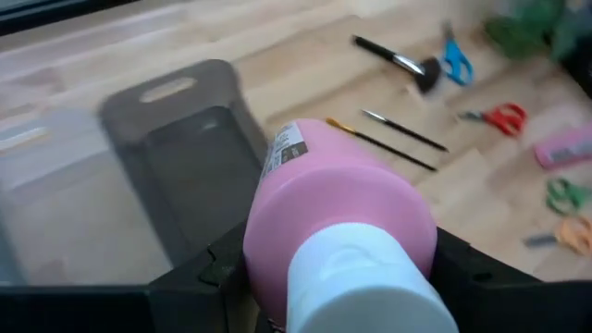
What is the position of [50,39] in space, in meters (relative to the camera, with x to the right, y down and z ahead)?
(-0.306, -0.160, 0.366)

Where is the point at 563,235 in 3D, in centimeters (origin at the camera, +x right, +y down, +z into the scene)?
(38.3, 9.6, 42.9)

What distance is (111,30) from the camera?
385mm

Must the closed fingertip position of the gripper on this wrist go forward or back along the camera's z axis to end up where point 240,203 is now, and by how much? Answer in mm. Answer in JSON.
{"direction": "forward", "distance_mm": 247}

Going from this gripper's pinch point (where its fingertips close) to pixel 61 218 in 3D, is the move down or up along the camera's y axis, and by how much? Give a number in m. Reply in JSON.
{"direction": "down", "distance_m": 0.034}

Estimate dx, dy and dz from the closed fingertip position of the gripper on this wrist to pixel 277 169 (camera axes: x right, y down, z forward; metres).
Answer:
(-0.016, -0.019, -0.021)

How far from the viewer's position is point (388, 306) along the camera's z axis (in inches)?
1.85

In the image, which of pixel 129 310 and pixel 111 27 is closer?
pixel 129 310

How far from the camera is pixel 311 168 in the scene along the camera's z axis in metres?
0.074

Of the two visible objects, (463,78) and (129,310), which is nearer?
(129,310)

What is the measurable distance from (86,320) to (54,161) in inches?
15.07

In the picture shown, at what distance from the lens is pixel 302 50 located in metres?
0.437

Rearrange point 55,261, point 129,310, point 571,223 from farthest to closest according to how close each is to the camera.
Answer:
point 571,223 > point 55,261 > point 129,310

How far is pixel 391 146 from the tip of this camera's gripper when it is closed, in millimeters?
337

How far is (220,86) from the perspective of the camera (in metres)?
0.346

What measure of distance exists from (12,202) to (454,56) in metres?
0.621

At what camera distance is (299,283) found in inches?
2.25

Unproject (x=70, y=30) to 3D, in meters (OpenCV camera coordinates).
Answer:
(-0.287, -0.174, 0.374)

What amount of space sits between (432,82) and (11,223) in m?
0.553

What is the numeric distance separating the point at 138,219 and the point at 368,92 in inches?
13.58

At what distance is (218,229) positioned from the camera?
0.343m

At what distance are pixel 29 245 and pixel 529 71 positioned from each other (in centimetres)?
75.6

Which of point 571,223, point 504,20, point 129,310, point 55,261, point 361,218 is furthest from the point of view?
point 504,20

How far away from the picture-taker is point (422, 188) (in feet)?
1.352

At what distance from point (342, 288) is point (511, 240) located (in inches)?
18.72

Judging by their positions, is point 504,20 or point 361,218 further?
point 504,20

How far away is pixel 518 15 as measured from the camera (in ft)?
1.526
